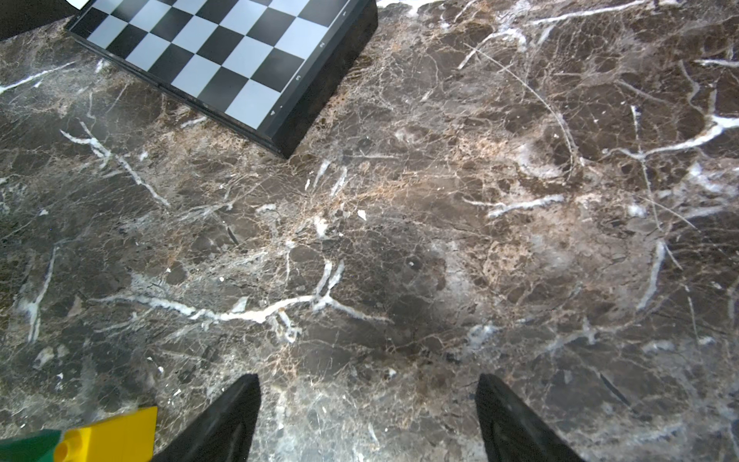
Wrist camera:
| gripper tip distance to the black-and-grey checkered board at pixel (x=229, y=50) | 0.251 m |
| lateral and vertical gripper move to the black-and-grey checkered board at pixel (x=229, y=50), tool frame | left by 0.113 m / up by 0.120 m |
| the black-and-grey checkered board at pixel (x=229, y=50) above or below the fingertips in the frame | above |
